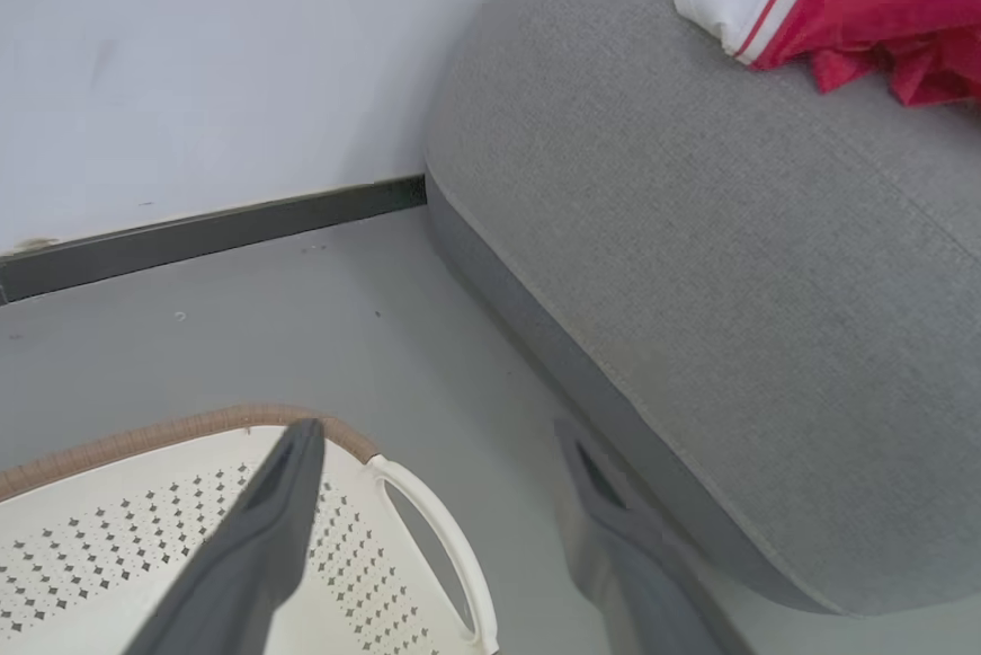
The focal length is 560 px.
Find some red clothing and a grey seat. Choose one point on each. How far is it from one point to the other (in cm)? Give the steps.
Red clothing: at (942, 28), depth ≈ 26.9 cm
Grey seat: at (796, 306), depth ≈ 32.6 cm
Gap across the image ≈ 14.3 cm
Depth gap = 32.6 - 26.9 = 5.7 cm
Distance = √(gap across the image² + depth gap²) = √(14.3² + 5.7²) = 15.4 cm
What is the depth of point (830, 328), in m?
0.318
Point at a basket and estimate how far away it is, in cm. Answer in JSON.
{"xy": [63, 576], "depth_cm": 29.9}
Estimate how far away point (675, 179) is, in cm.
35.3
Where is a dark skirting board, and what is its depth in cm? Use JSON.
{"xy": [175, 242], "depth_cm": 49.6}
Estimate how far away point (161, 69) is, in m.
0.370
